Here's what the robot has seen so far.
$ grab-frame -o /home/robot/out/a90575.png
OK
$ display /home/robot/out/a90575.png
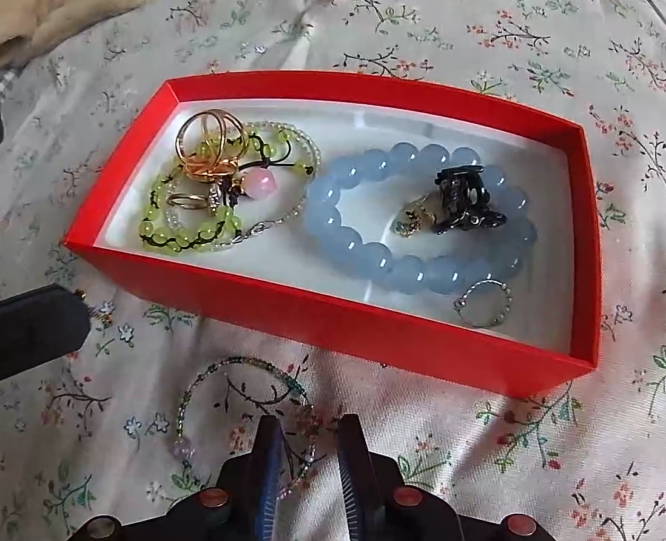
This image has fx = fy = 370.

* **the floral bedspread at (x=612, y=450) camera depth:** 0.10 m
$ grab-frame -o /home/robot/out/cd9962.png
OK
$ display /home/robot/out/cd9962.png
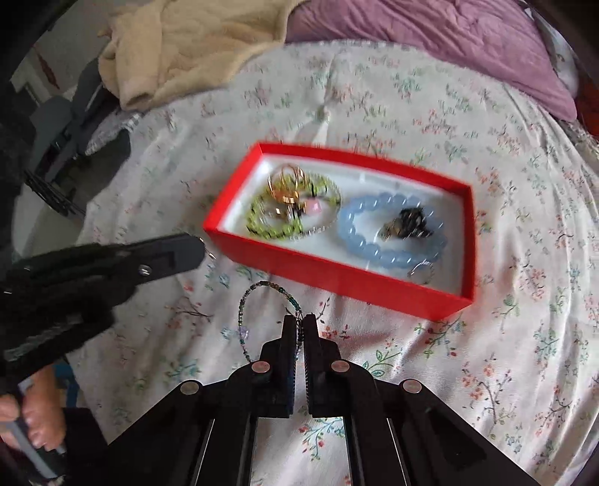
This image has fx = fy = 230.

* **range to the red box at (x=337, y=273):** 0.13 m
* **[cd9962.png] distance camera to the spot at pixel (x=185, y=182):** 0.25 m
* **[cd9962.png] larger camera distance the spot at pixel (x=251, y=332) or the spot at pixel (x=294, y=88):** the spot at pixel (x=294, y=88)
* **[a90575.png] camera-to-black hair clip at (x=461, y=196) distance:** 0.11 m
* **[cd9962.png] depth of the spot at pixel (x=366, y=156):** 0.15 m
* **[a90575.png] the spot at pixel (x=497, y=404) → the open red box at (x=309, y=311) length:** 0.08 m
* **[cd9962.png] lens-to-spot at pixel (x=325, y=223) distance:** 0.16 m
